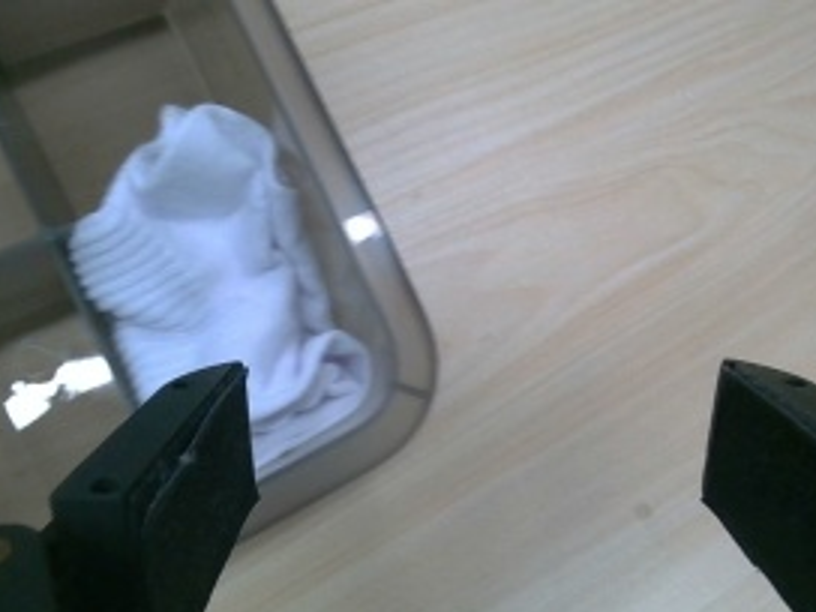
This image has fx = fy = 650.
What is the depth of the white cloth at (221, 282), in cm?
16.4
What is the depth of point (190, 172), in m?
0.147
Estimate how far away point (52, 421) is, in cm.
19.7
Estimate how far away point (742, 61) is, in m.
0.260
